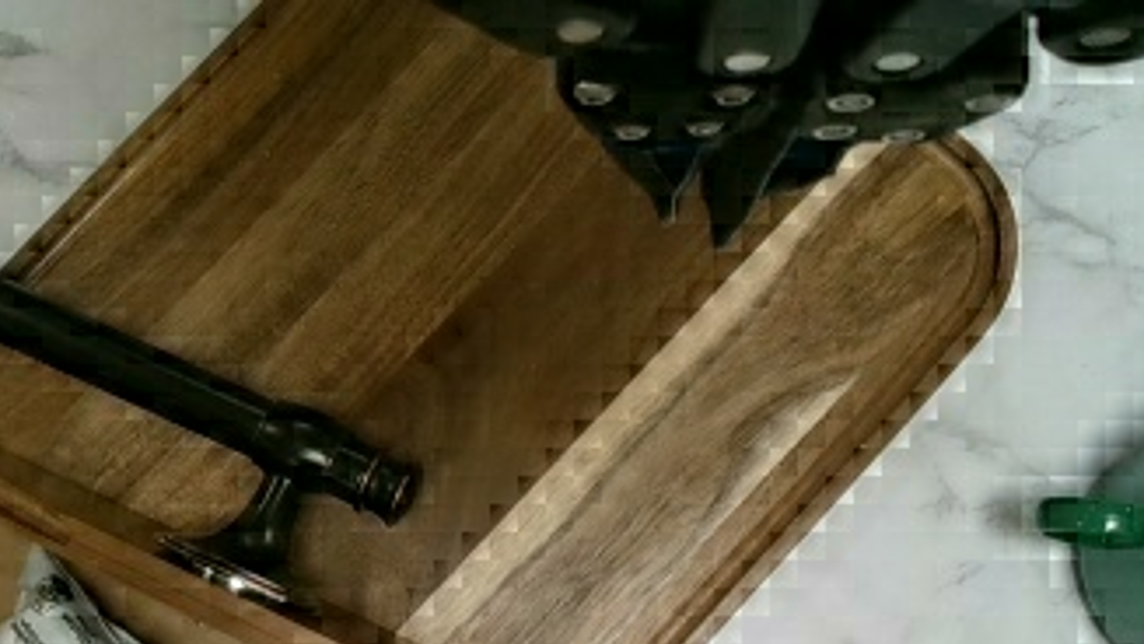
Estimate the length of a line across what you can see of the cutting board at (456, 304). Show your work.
Real span ≈ 31.3 cm
Endpoints: (202, 71), (757, 579)
Span in the image = √((757 − 202)² + (579 − 71)²) = 752 px
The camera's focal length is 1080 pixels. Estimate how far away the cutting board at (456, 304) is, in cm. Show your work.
Distance from the camera = focal length × real span ÷ span in the image = 1080 × 31.3 ÷ 752 = 45.0 cm
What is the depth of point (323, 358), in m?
0.44
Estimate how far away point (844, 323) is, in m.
0.43
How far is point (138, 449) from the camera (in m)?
0.44
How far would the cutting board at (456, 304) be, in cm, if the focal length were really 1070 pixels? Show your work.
Distance from the camera = focal length × real span ÷ span in the image = 1070 × 31.3 ÷ 752 = 44.5 cm
